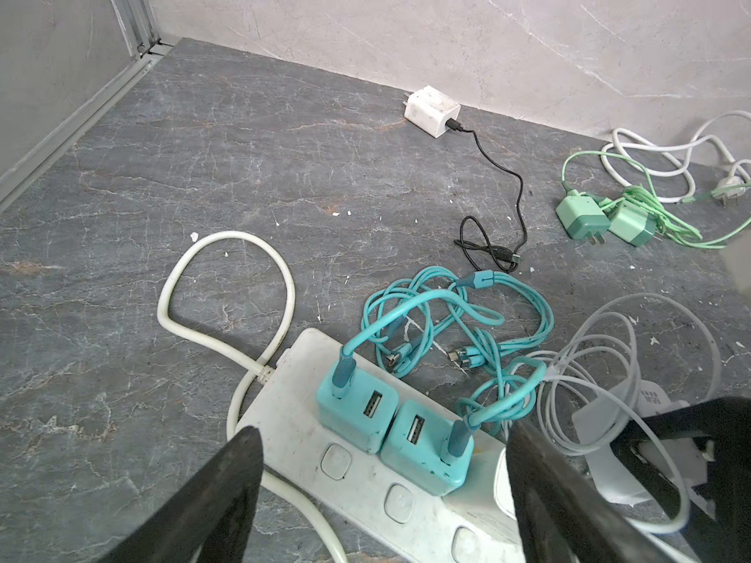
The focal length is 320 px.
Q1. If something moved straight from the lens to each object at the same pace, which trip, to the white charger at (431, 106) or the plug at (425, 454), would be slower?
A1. the white charger

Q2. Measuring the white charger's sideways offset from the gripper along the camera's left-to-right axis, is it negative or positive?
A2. positive

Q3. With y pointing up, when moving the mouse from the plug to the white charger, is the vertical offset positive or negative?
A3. positive

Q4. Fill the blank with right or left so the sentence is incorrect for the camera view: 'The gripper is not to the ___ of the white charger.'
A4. left

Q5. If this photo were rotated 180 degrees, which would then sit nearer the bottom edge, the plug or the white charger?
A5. the white charger

